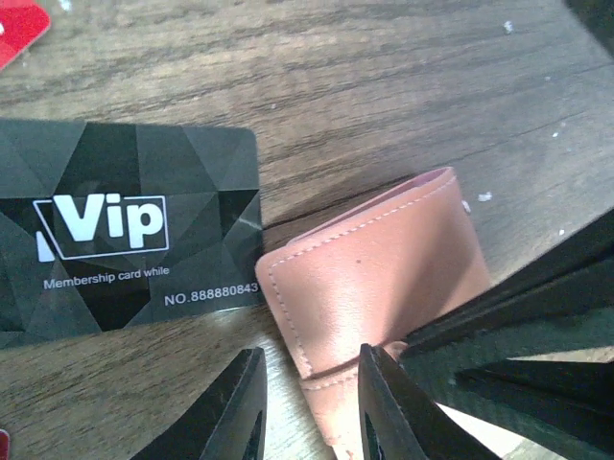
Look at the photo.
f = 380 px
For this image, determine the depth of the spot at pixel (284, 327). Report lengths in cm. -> That's 11cm.
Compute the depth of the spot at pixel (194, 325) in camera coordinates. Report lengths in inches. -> Looks like 4in.
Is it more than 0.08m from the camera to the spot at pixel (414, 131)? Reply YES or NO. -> YES
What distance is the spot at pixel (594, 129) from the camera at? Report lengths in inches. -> Around 8in.
